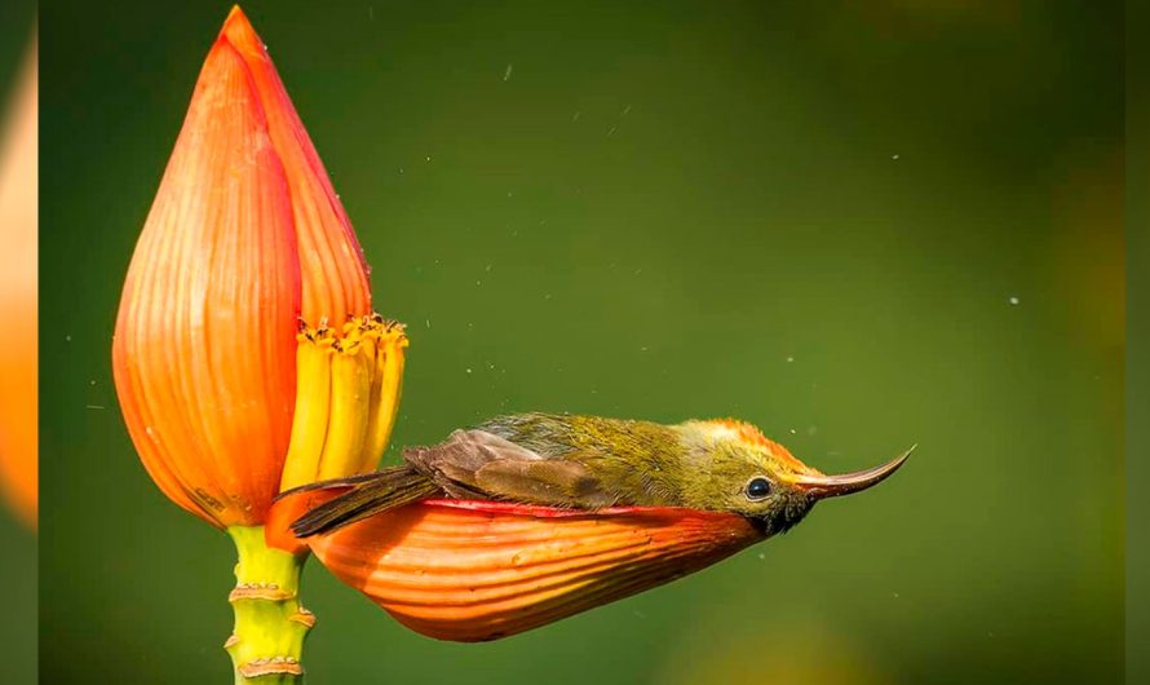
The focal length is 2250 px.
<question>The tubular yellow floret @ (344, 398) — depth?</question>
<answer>40.0 centimetres</answer>
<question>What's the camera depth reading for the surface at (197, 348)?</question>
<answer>39.1 centimetres</answer>
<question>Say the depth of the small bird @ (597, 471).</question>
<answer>39.8 centimetres</answer>
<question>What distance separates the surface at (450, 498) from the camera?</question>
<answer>39.3 centimetres</answer>
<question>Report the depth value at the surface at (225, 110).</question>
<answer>40.4 centimetres</answer>
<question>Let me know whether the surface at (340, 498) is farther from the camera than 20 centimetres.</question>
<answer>yes</answer>
